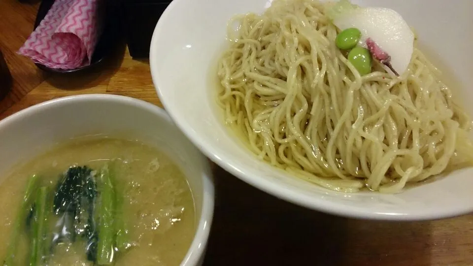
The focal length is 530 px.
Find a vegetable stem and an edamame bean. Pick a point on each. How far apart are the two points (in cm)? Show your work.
Vegetable stem: pixel (118, 212), depth: about 26.9 cm
Edamame bean: pixel (360, 59), depth: about 27.4 cm
Offset across the image: about 14.7 cm
Depth offset = 27.4 - 26.9 = 0.5 cm
Straight-line distance = sqrt(offset across the image^2 + depth offset^2) = sqrt(14.7^2 + 0.5^2) = 14.7 cm
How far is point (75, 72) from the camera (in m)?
0.368
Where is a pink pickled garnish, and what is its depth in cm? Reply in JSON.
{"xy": [380, 54], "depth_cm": 27.3}
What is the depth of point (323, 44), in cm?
29.5
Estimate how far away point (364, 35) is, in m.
0.280
